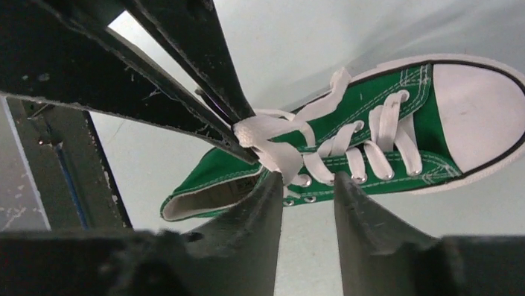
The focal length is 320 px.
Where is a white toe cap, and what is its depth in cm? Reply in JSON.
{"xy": [482, 101], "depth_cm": 18.9}
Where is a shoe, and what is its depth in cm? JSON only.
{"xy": [418, 125], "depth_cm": 20.0}
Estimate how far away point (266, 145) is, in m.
0.125
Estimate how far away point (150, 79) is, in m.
0.083
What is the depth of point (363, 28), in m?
0.249
